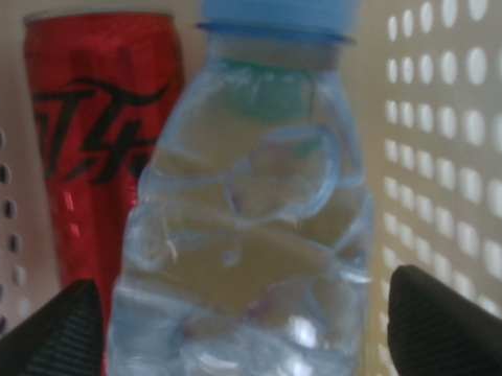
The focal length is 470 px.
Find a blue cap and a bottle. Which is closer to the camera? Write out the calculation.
Blue cap: pixel (335, 20), depth: about 21.0 cm
Bottle: pixel (240, 291), depth: about 18.9 cm
Depths: 18.9 < 21.0
Answer: bottle
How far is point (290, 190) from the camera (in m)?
0.207
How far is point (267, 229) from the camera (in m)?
0.203
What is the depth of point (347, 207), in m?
0.216
